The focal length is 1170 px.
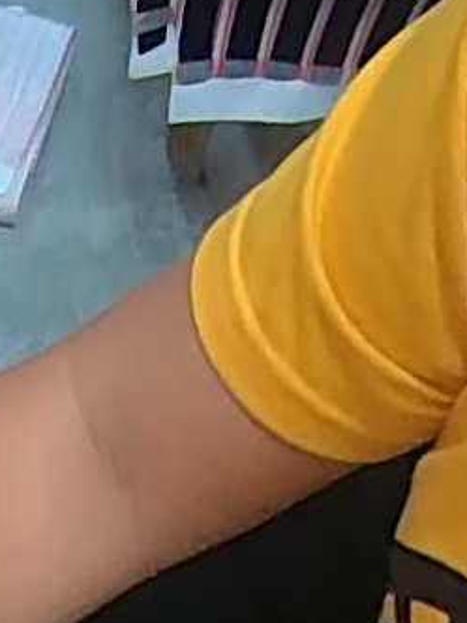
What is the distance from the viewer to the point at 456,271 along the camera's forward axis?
0.977 ft

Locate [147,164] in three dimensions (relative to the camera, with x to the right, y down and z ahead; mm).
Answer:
(-97, -166, 1307)

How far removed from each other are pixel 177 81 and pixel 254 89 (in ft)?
0.21

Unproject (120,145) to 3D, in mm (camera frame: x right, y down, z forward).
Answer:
(-127, -186, 1302)

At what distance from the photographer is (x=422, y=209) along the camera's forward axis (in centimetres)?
29.5

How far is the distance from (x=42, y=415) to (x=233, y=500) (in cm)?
6.7

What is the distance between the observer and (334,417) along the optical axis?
0.34 metres

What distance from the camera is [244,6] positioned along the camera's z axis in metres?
0.84

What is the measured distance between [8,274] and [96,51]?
279 millimetres

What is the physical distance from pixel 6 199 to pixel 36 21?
0.727ft

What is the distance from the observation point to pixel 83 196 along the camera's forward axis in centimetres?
128.2

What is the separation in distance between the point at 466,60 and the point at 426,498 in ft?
0.39

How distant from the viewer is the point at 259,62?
900 millimetres

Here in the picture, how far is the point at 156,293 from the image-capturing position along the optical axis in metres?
0.39

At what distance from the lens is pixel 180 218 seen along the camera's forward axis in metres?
1.27

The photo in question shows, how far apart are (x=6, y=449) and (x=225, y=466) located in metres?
0.07

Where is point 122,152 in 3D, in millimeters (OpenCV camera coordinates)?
(-124, -178, 1301)

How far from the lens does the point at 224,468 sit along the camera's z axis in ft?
1.25
